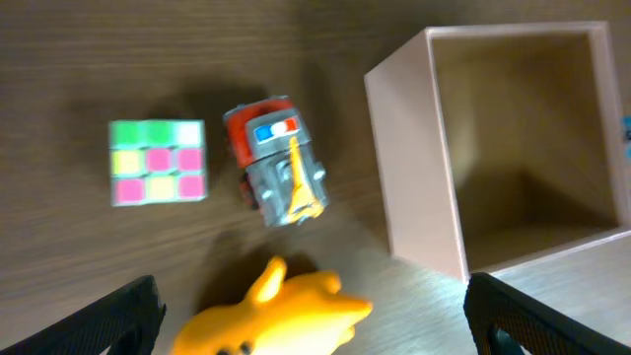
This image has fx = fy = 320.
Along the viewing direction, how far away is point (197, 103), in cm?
28.7 cm or so.

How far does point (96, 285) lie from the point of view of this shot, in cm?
It's roughly 26.0 cm from the lens.

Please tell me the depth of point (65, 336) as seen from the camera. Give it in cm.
6.1 cm or so.

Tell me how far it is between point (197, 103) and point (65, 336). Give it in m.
Straight line: 0.254 m.

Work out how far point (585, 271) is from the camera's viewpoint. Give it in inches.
It's about 15.3 in away.

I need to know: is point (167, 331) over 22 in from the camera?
No

